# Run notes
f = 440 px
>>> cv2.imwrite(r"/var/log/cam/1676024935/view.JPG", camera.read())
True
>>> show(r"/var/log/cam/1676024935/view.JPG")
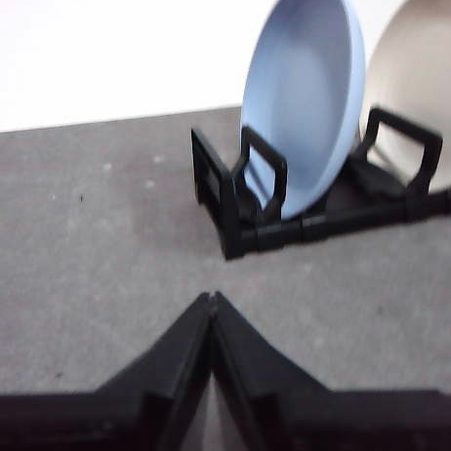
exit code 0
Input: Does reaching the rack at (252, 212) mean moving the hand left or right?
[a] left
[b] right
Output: [b]
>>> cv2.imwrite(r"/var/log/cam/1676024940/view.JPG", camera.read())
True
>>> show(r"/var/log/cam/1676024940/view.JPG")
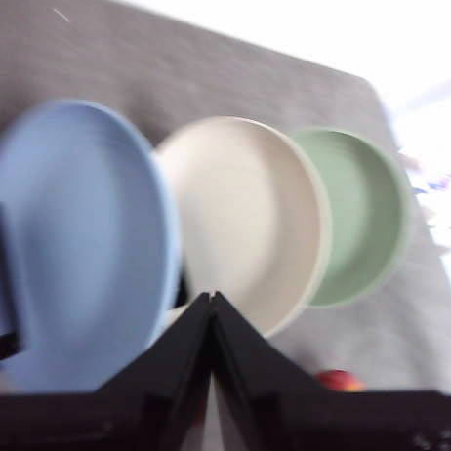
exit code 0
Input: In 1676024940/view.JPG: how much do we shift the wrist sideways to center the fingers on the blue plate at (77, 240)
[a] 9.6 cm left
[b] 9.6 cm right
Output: [a]
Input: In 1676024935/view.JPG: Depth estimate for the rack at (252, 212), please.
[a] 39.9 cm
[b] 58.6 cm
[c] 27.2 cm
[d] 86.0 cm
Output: [a]
